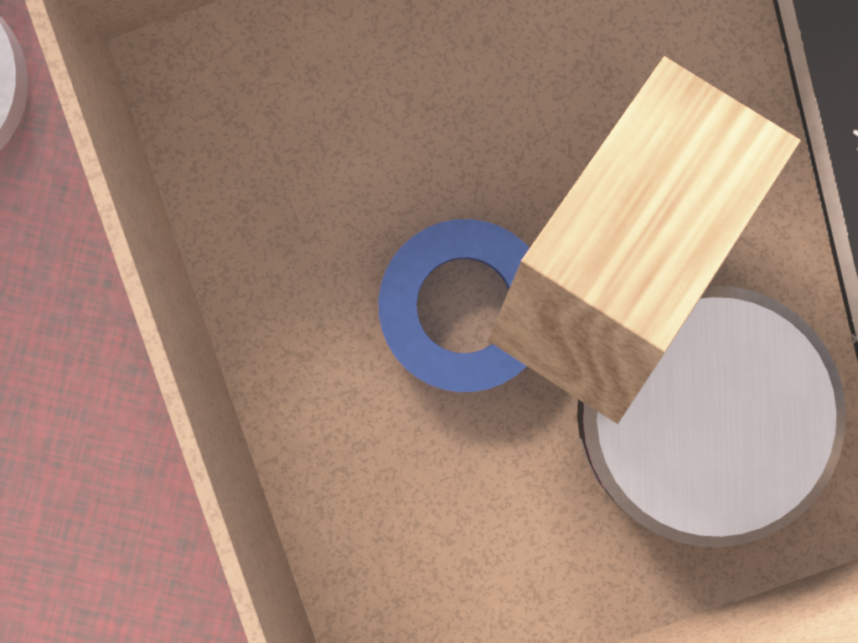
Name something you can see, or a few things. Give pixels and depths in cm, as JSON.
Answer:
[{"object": "can", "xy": [725, 426], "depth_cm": 60.5}]

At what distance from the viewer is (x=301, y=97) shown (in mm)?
640

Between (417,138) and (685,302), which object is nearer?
(685,302)

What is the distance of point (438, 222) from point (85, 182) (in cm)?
12.2

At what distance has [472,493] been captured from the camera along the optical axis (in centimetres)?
64.0

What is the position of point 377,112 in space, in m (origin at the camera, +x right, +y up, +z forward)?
(-0.018, 0.071, 0.640)

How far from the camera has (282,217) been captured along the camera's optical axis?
2.100ft

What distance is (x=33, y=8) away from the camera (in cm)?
52.3

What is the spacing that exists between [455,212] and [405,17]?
69 mm

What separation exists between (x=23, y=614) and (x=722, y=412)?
246mm

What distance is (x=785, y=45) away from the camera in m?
0.639

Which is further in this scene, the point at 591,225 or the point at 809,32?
the point at 809,32

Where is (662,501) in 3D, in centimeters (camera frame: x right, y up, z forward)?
(7.5, -5.8, 60.5)

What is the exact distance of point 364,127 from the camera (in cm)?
64.0

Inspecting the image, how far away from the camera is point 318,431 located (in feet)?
2.100

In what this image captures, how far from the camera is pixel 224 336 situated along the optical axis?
0.640 meters

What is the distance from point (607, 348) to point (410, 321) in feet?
0.309
